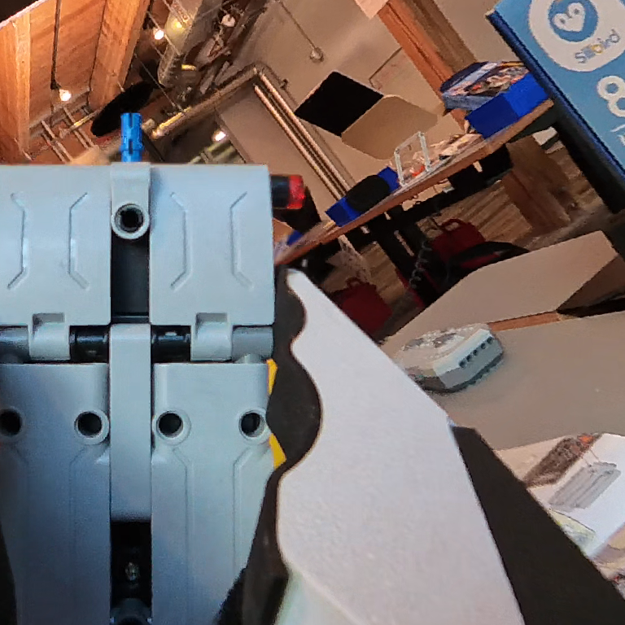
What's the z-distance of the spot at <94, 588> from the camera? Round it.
About 0.12 m
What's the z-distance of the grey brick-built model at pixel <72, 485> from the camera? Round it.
About 0.12 m
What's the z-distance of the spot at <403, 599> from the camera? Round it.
About 0.07 m
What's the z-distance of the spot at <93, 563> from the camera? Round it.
About 0.12 m
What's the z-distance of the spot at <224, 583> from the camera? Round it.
About 0.12 m
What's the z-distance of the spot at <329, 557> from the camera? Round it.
About 0.08 m
